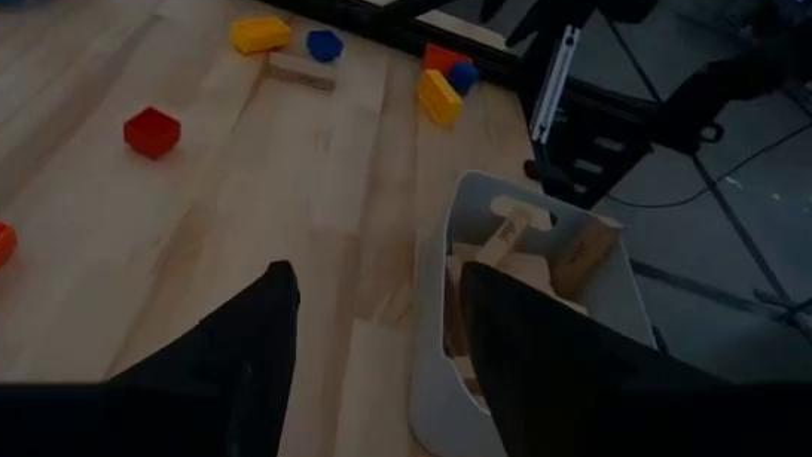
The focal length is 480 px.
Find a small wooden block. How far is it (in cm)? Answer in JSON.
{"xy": [292, 67], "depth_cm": 52.6}
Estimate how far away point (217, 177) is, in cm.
40.3
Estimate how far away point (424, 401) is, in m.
0.285
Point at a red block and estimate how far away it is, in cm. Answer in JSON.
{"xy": [152, 130], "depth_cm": 38.5}
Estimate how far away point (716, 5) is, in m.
4.495
